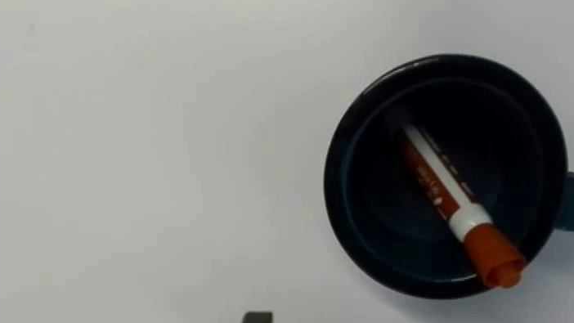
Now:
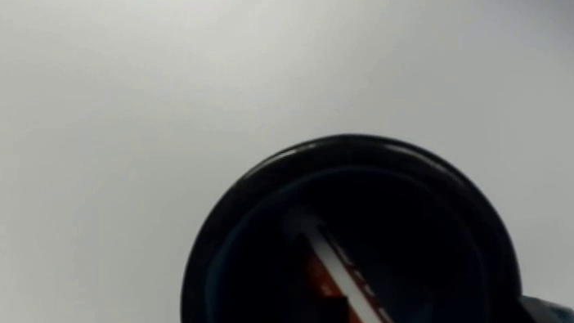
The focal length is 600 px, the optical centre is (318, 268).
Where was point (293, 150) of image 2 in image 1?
[401, 68]
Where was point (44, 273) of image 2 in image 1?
[198, 164]
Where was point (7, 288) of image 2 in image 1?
[171, 176]
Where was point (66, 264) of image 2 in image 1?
[214, 157]
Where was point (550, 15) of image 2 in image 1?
out of view
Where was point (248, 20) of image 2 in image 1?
out of view
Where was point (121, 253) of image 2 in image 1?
[254, 147]
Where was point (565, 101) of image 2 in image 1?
out of view
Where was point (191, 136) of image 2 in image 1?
[306, 51]
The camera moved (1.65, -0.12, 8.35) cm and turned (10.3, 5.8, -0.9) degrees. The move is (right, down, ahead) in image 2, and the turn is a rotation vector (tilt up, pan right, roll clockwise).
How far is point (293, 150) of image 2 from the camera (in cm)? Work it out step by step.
Match in image 1: (401, 68)
Lens distortion: small
Corrected for the turn = (401, 68) rotated by (-10.3, -5.8, 0.9) degrees = (340, 184)
Parallax in x = 340 - 293 = 47 px
Pixels from centre = 340 - 318 = 22 px
Depth = (focal length · move right - pixels from centre · move ahead) / parallax = (600 · 1.65 - 22 · 8.35) / 47 = (990 - 183.7) / 47 = 806.3 / 47 = 17.2 cm
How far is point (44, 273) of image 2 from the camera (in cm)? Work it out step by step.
Match in image 1: (198, 164)
Lens distortion: small
Corrected for the turn = (198, 164) rotated by (-10.3, -5.8, 0.9) degrees = (136, 269)
Parallax in x = 136 - 44 = 92 px
Pixels from centre = 136 - 318 = -182 px
Depth = (focal length · move right - pixels from centre · move ahead) / parallax = (600 · 1.65 - (-182) · 8.35) / 92 = (990 - (-1519.7)) / 92 = 2509.7 / 92 = 27.3 cm
